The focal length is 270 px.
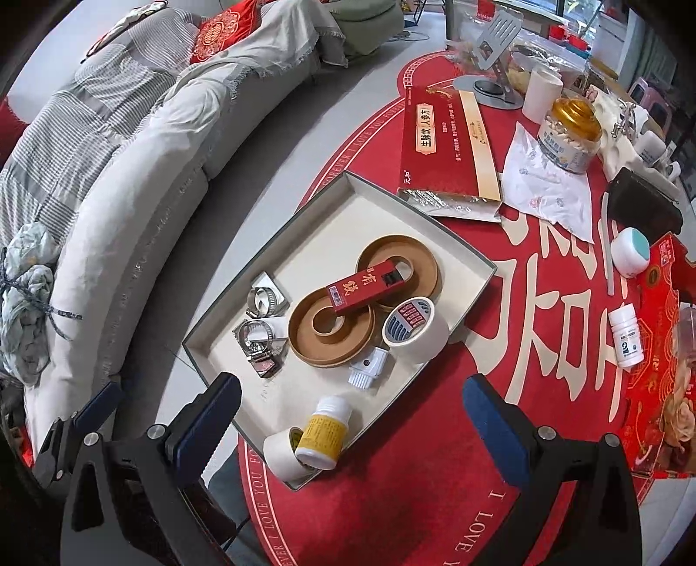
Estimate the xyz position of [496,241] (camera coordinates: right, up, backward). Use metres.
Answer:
(0.167, 0.065, -0.271)

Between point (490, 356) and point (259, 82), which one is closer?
point (490, 356)

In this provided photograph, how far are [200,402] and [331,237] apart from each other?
0.823ft

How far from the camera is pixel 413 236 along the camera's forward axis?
0.289m

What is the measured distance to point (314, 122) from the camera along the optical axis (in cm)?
103.1

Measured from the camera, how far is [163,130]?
1.824 ft

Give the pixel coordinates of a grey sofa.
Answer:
(109, 187)

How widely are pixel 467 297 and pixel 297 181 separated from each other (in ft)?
2.801

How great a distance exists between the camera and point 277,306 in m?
0.279

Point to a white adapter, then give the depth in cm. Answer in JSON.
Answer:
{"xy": [368, 368], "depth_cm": 23.6}

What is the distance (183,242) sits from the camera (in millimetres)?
930

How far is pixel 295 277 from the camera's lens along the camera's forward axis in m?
0.298

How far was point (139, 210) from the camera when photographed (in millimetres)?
557

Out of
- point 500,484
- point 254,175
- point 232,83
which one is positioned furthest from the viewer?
point 254,175

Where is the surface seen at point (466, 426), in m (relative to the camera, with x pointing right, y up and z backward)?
(0.111, -0.124, -0.220)

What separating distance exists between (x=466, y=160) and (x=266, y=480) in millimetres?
448

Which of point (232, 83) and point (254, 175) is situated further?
point (254, 175)

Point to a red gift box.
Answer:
(661, 392)

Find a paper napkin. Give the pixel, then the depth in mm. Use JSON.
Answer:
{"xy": [544, 187], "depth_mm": 275}

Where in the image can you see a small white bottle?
(627, 333)

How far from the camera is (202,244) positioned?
907 mm

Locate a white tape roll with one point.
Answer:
(413, 329)

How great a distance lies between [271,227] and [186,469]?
89.2cm
